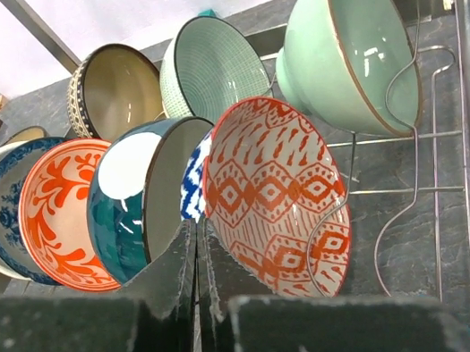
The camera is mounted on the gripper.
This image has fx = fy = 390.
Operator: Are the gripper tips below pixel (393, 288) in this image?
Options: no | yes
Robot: no
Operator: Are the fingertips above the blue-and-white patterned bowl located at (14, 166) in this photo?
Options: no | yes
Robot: no
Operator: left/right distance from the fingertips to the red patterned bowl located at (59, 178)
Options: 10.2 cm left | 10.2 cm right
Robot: 10.2 cm left
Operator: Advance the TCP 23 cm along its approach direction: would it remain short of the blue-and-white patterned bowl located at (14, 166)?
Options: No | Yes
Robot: No
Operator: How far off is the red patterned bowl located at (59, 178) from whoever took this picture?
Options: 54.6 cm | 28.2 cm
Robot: 28.2 cm
